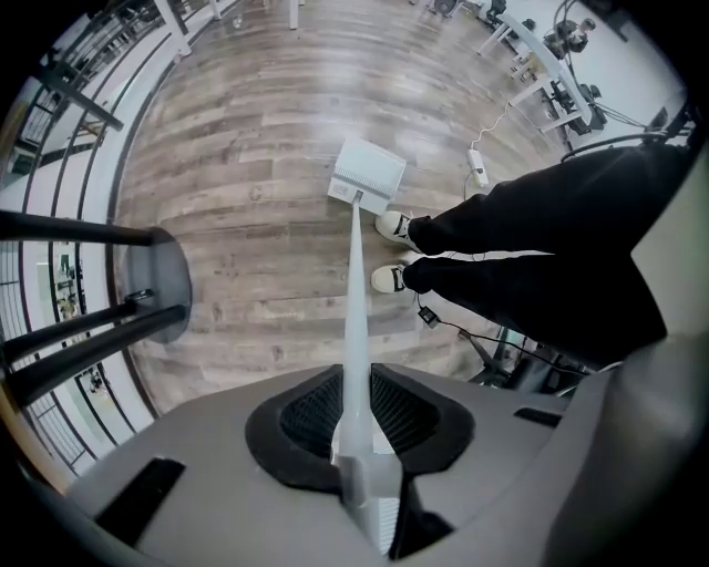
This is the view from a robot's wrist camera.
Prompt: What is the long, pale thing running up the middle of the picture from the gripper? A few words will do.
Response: a white pole or handle

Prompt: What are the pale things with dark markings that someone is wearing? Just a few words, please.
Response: a pair of shoes

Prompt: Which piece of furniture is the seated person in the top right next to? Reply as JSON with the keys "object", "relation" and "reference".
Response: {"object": "seated person", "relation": "next to", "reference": "white table"}

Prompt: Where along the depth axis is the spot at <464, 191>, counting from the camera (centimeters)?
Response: about 77.3 cm

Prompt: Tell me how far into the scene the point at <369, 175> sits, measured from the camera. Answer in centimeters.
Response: about 53.8 cm

